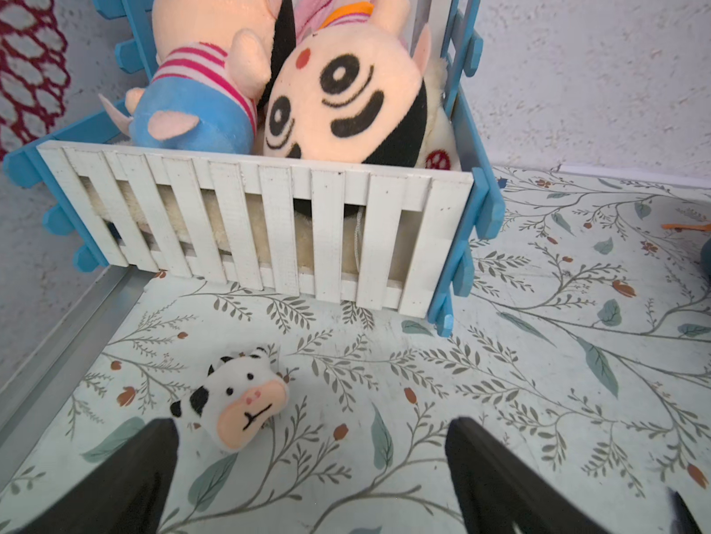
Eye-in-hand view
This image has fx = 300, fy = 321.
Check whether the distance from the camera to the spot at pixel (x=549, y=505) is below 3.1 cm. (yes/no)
No
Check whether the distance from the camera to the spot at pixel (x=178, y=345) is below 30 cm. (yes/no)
Yes
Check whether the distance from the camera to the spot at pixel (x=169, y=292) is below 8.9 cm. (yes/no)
No
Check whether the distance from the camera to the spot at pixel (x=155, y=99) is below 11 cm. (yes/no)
No
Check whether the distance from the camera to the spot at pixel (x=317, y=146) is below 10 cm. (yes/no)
No
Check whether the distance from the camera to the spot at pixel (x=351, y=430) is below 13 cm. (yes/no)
No
